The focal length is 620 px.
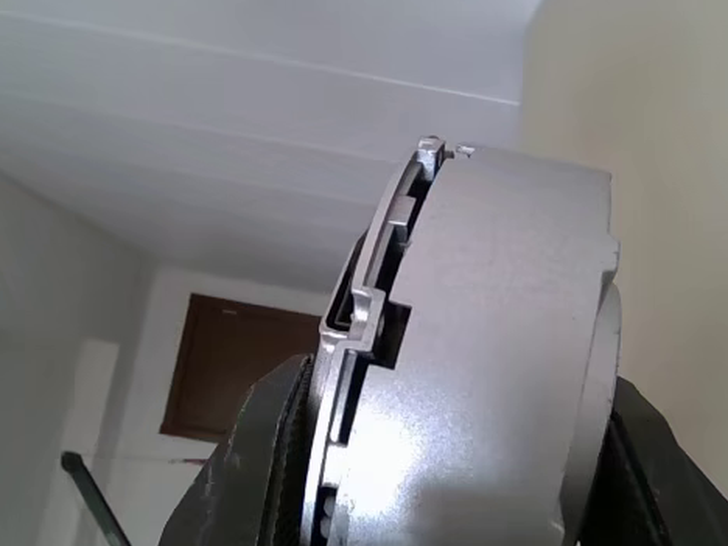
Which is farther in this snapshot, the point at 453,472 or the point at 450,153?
the point at 450,153

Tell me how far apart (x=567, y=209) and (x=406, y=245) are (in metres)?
0.023

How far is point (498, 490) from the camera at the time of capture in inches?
2.74

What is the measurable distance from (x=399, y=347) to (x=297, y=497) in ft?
0.073

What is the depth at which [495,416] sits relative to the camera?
0.072 metres

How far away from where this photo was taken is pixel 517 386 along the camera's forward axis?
0.072 m

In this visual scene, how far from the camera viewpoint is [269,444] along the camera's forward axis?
0.071m

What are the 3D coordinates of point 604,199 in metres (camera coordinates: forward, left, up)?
(0.087, -0.034, 0.010)

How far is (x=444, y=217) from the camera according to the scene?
8.6 centimetres

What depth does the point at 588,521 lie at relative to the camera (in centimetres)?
8.0

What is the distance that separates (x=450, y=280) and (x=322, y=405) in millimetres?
23

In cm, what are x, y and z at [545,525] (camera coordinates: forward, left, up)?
(6.9, -2.1, -2.9)

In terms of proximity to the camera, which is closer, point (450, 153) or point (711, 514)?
point (711, 514)

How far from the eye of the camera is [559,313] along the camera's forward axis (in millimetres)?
76

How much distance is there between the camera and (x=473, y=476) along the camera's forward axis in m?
0.070

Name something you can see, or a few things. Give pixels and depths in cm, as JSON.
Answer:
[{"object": "motor housing", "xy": [500, 377], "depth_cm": 7.3}, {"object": "lid", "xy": [357, 332], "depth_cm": 7.7}]
